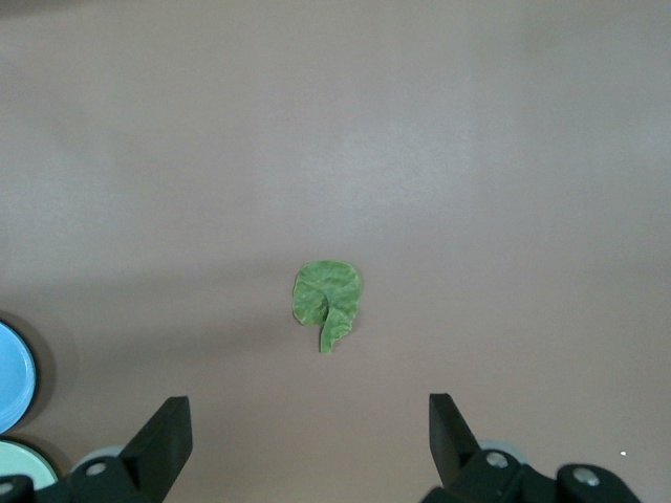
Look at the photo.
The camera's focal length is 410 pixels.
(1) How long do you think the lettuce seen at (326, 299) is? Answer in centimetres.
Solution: 14.7
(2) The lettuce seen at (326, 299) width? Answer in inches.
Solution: 4.0
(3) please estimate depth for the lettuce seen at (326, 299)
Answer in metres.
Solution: 0.636
